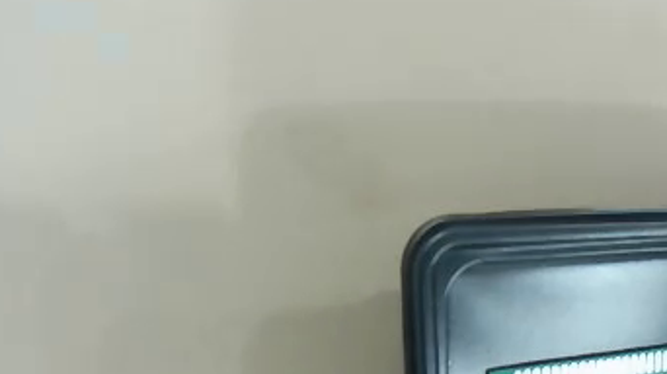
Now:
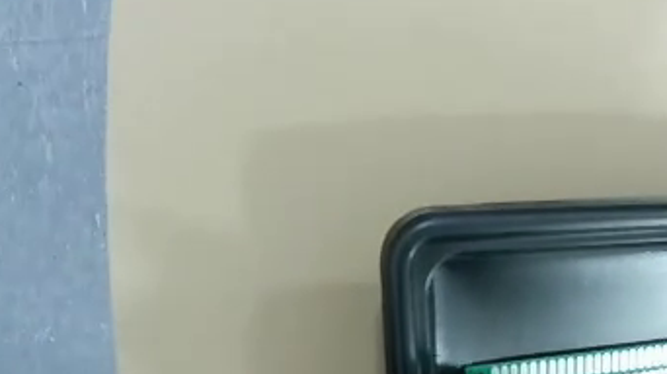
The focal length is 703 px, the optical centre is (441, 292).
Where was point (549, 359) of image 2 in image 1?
moved
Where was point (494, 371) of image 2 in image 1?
moved
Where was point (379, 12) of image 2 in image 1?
out of view
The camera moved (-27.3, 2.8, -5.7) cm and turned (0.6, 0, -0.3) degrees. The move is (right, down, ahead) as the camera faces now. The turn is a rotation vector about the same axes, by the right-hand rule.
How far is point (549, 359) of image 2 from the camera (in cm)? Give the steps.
In image 1: it moved, so can't triangulate
Estimated depth ≈ 17.1 cm
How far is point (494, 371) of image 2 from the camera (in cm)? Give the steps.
In image 1: it moved, so can't triangulate
Estimated depth ≈ 16.8 cm
